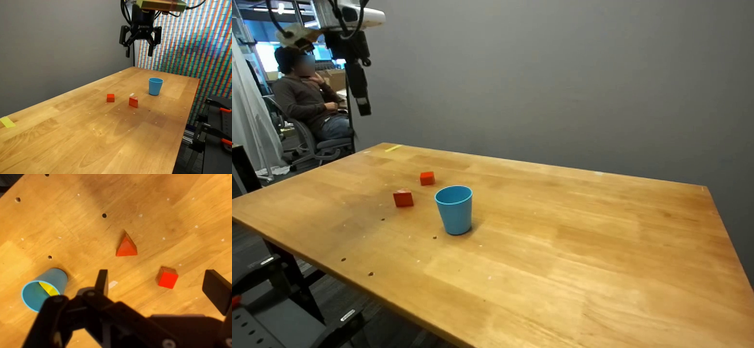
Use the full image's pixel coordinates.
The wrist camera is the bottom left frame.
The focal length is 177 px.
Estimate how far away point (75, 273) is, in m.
0.448
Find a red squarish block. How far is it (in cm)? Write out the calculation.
Location: (168, 280)
Endpoints: (164, 287), (169, 267)
Apparent size = √((169 − 164)² + (287 − 267)²) = 21 px
Actual size ≈ 5.0 cm
Depth = focal length × actual size ÷ apparent size = 177 × 5.0 ÷ 21 = 42.1 cm
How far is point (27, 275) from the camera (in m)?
0.450
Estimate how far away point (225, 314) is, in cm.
13.0
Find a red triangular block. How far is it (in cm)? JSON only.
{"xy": [126, 247], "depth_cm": 38.1}
